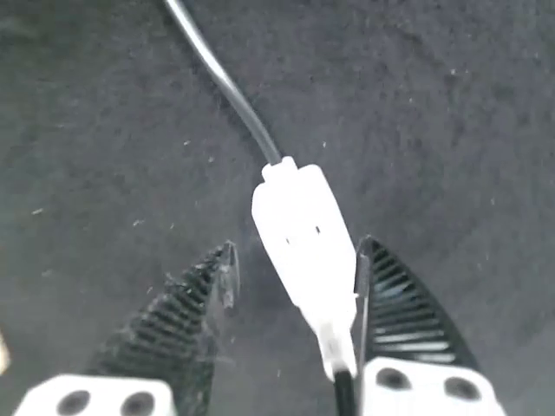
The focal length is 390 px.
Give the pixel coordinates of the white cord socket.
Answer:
(299, 213)

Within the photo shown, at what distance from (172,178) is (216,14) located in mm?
60

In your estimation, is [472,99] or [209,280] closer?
[209,280]

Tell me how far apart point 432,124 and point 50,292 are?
0.17 m

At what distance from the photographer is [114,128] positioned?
0.14 meters

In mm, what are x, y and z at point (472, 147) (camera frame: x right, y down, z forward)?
(78, -21, 155)

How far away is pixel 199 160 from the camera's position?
0.15 metres

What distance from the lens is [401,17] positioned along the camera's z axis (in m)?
0.13

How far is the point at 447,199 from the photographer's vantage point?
0.17m

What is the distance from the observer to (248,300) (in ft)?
0.59

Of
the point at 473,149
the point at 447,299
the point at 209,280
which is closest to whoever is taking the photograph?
the point at 209,280

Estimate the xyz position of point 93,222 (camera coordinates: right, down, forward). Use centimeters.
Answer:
(-7.1, 0.8, 15.6)

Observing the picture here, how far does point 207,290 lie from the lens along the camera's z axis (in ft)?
0.34

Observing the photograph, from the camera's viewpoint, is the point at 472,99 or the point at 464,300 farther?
the point at 464,300

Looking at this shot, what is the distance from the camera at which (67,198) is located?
0.15 metres

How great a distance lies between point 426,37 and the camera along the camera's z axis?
135 mm

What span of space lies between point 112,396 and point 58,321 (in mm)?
124

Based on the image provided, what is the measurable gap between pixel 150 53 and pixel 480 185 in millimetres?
137
